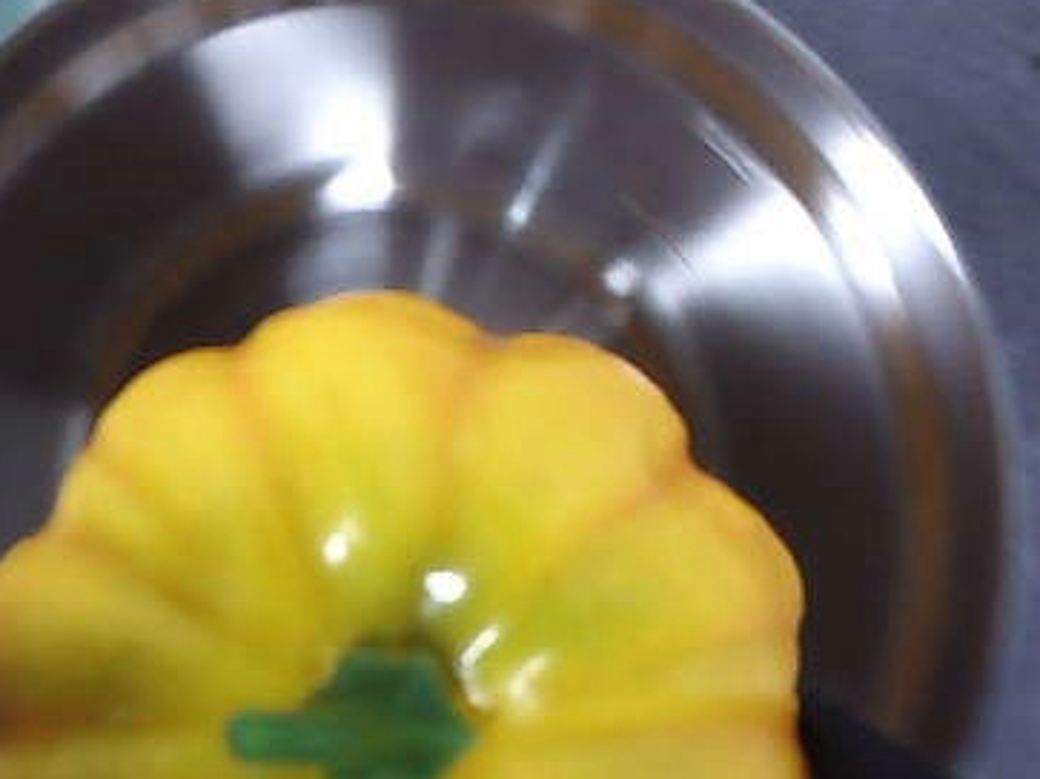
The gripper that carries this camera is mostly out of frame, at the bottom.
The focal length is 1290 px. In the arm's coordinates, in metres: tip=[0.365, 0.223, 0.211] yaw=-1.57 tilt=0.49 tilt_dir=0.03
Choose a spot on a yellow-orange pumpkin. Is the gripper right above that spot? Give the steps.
Yellow-orange pumpkin: at (388, 703)
Where the gripper would land: (394, 746)
Offset right in the image ≈ -0.001 m
Offset up in the image ≈ 0.006 m
Image right, in the arm's axes = (cos(yaw), sin(yaw)) = (cos(-1.57), sin(-1.57)) = (0.001, -1.000)
Image up, in the arm's axes = (-sin(yaw), cos(yaw)) = (1.000, 0.001)
Move = offset right × image right + offset up × image up = -0.001 × (0.001, -1.000) + 0.006 × (1.000, 0.001) = (0.006, 0.001) m
Target = tip + move = (0.365, 0.223) + (0.006, 0.001) = (0.371, 0.224) m
Distance to move = √(0.006² + 0.001²) = 0.006 m
Lined up (within 0.02 m)? 0.006 < 0.02, so yes
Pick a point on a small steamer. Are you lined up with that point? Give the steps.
Small steamer: at (391, 270)
Where the gripper would land: (394, 746)
Offset right in the image ≈ -0.002 m
Offset up in the image ≈ 0.065 m
Image right, in the arm's axes = (cos(yaw), sin(yaw)) = (cos(-1.57), sin(-1.57)) = (0.001, -1.000)
Image up, in the arm's axes = (-sin(yaw), cos(yaw)) = (1.000, 0.001)
Move = offset right × image right + offset up × image up = -0.002 × (0.001, -1.000) + 0.065 × (1.000, 0.001) = (0.065, 0.002) m
Target = tip + move = (0.365, 0.223) + (0.065, 0.002) = (0.430, 0.225) m
Distance to move = √(0.065² + 0.002²) = 0.065 m
Lined up (within 0.02 m)? 0.065 ≥ 0.02, so no
